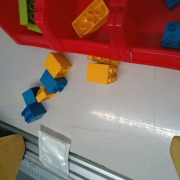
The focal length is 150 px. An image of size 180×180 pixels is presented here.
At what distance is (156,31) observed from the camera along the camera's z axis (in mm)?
211

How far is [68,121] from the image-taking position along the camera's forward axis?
0.33m

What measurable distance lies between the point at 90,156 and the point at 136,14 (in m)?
0.28

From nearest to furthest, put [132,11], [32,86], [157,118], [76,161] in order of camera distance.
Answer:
[132,11] → [157,118] → [76,161] → [32,86]

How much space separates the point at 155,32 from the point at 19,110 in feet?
1.26

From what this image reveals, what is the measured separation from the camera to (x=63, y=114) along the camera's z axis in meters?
0.33

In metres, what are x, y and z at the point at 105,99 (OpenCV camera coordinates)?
(0.028, 0.019, 0.274)

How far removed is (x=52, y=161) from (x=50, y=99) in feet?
0.53

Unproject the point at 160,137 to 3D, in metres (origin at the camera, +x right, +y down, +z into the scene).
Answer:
(0.115, 0.078, 0.234)

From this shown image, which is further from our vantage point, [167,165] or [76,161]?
[76,161]

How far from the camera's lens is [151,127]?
23.9cm

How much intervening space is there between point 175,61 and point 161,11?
0.276 ft

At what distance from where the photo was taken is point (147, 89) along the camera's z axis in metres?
0.23

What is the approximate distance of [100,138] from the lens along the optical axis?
0.29 metres

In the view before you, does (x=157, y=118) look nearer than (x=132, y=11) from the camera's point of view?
No

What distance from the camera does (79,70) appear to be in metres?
0.29

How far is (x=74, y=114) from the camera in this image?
317 millimetres

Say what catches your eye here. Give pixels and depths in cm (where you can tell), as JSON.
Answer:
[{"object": "loose bricks", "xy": [52, 81], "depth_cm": 29.0}, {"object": "single orange block", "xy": [101, 73], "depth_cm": 23.4}, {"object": "clear bag", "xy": [53, 152]}, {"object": "blue bricks", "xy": [178, 34], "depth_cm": 18.3}]
